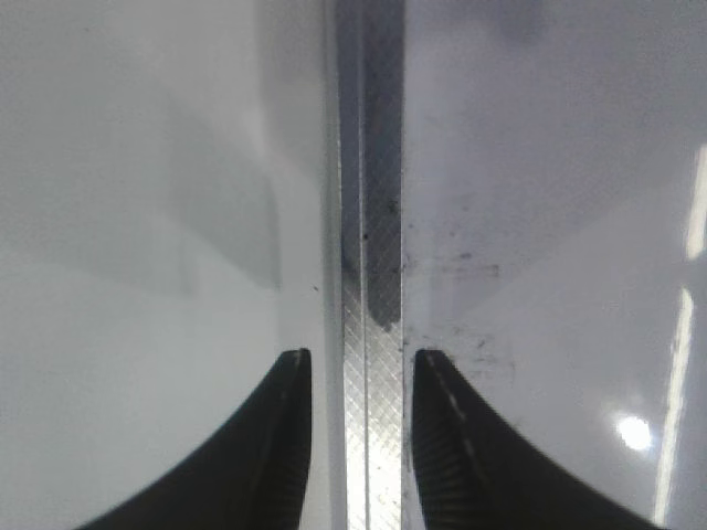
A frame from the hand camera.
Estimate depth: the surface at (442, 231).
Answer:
Maybe 13.8 centimeters.
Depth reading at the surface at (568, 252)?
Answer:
About 14.6 centimeters from the camera.
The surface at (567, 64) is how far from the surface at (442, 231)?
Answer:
Roughly 5.0 centimeters in a straight line.
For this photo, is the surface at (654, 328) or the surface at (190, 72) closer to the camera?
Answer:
The surface at (190, 72), it seems.
